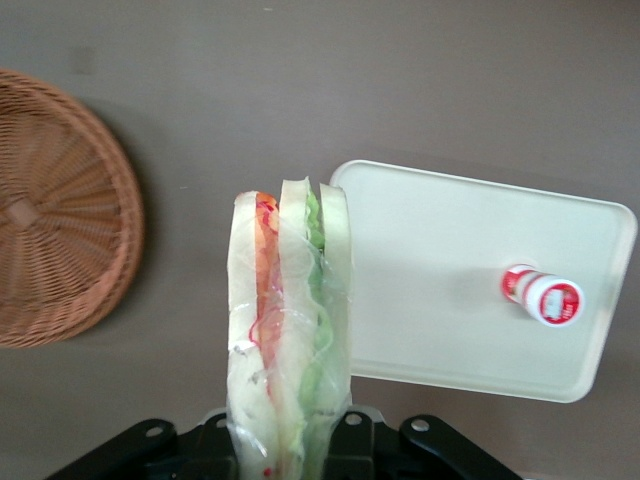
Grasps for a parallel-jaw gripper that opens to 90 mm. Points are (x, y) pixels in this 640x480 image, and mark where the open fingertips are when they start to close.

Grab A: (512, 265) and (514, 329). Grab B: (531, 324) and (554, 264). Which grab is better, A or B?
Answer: B

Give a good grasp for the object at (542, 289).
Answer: [[527, 324], [560, 267]]

